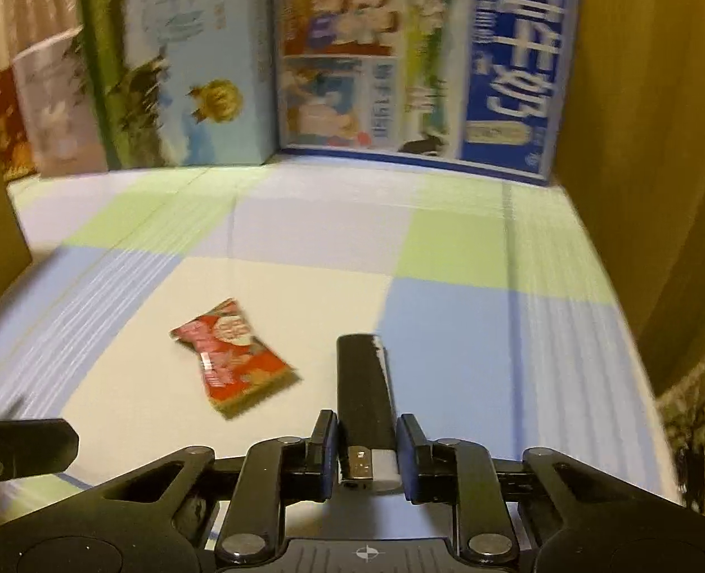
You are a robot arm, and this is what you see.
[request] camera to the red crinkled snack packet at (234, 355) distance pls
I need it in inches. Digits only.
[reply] 7.6
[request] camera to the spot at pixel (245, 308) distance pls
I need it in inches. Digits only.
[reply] 9.4
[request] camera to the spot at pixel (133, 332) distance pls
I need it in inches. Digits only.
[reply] 8.7
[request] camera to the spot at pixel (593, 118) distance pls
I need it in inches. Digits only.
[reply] 16.3
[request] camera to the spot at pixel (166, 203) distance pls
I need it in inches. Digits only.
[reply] 13.9
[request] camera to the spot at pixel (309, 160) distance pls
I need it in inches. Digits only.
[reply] 16.5
